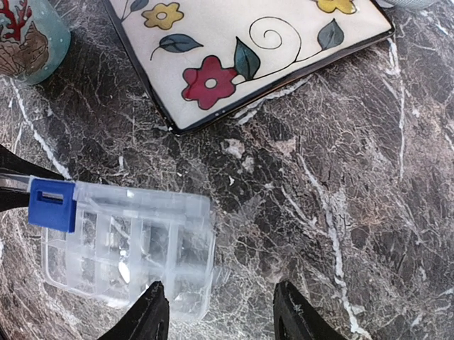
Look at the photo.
[request] Is the blue latch situated farther than 20 centimeters from the tips of the gripper's fingers, straight-line? Write 1 for yes and 0 for no.
[reply] 0
[request] Is moving the gripper left a move away from the flowered tray located at [207, 57]? Write 1 for yes and 0 for no.
[reply] 0
[request] Does the blue latch have to move farther from or closer to the camera to get to the flowered tray located at [207, 57]?
[reply] farther
